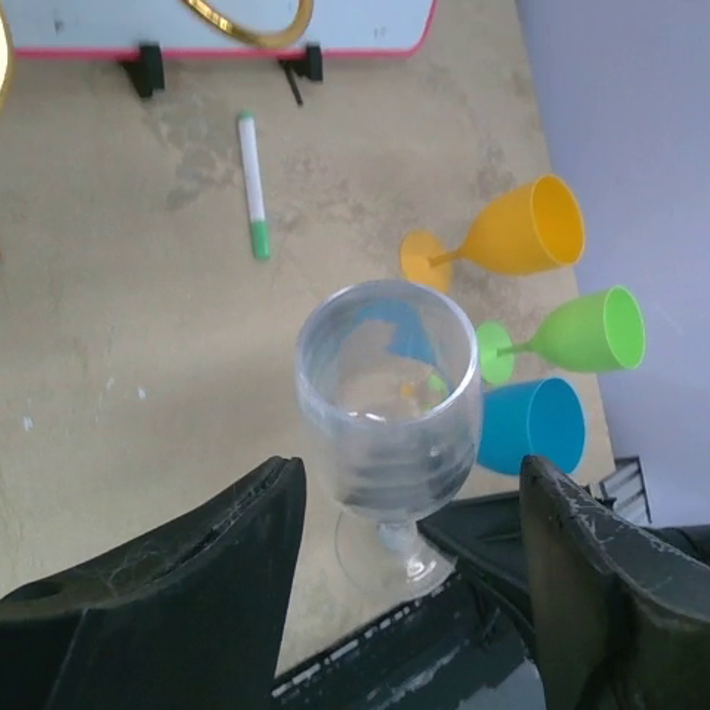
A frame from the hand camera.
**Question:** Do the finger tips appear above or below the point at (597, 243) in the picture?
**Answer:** below

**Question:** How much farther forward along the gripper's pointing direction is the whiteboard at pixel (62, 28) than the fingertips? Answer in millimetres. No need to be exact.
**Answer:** 337 mm

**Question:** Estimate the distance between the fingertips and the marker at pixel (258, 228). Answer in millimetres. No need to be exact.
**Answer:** 419 mm

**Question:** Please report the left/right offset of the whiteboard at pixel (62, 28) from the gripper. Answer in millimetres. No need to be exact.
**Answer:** left 231 mm

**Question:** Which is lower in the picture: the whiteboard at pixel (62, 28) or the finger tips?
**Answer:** the finger tips

